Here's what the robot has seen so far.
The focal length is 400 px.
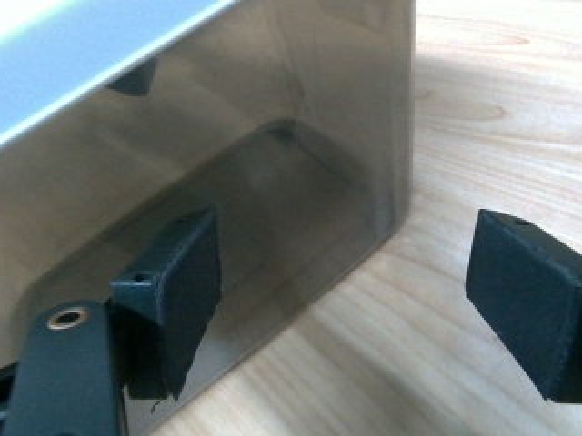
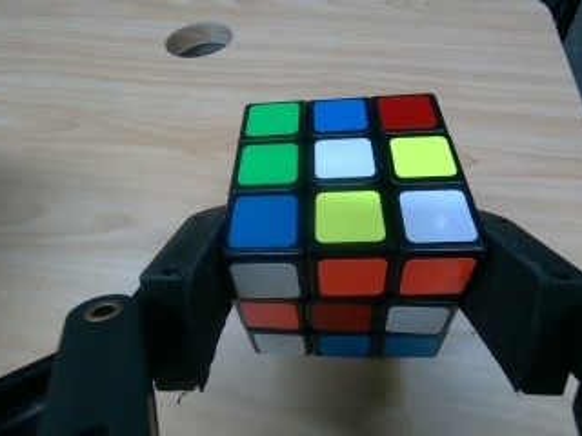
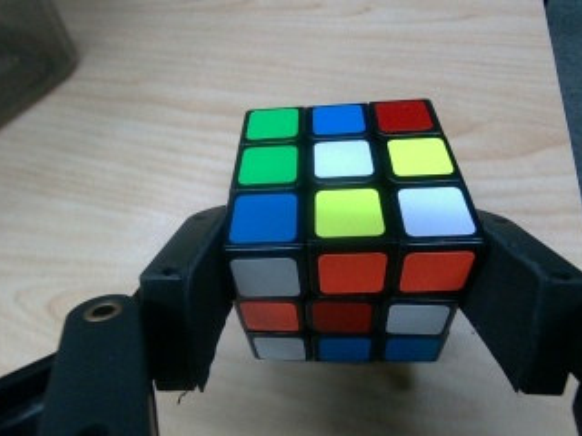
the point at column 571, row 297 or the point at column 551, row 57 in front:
point at column 571, row 297
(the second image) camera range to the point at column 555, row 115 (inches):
8
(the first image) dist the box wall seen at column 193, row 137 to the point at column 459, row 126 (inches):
6
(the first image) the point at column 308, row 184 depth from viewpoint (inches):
5
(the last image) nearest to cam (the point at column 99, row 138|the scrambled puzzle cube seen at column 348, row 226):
scrambled puzzle cube seen at column 348, row 226
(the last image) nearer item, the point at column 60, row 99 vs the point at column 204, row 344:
point at column 204, row 344
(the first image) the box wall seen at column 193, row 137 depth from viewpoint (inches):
3
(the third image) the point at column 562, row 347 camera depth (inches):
3
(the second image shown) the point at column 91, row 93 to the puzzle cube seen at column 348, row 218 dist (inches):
10
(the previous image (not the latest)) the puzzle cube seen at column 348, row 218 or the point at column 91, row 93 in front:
puzzle cube seen at column 348, row 218
